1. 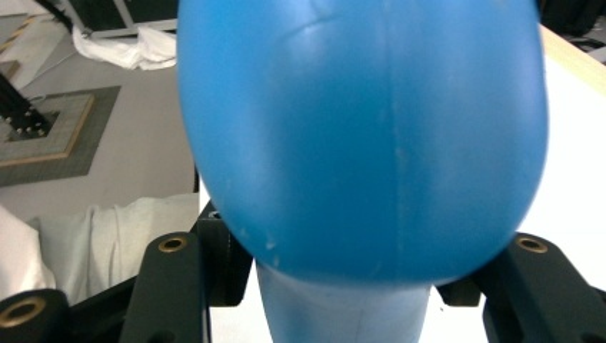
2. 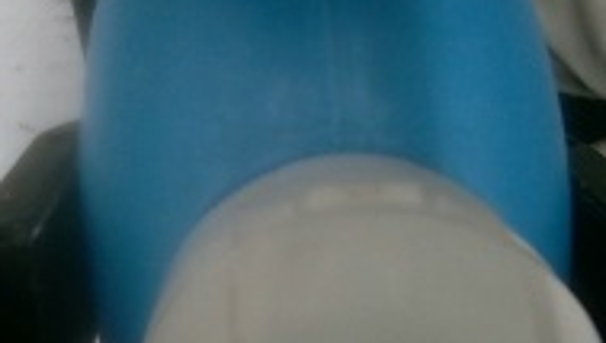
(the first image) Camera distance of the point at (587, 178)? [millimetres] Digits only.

308

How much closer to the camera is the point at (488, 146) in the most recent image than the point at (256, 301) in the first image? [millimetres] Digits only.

188

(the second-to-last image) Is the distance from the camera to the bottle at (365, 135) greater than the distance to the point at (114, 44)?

no

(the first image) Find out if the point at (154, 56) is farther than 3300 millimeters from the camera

no

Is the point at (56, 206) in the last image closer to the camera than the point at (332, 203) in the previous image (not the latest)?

no

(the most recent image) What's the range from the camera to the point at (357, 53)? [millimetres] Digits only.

62

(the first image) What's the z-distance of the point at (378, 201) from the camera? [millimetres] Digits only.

49

